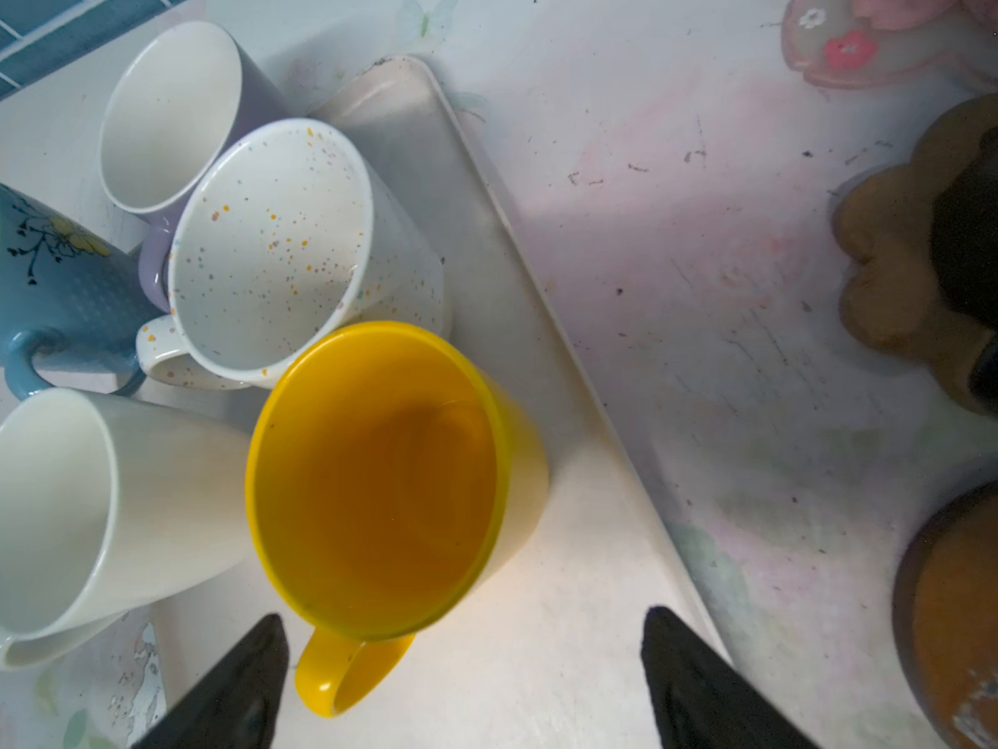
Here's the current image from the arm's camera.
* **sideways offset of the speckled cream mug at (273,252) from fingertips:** 3.3 inches to the left
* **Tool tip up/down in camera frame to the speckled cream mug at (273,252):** up
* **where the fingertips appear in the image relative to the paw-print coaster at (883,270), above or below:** below
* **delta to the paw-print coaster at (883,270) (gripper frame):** 6.7 inches to the right, 2.0 inches up, 4.3 inches forward
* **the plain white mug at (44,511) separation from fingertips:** 7.2 inches
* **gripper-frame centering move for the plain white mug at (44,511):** 6.6 inches to the left, 1.2 inches down
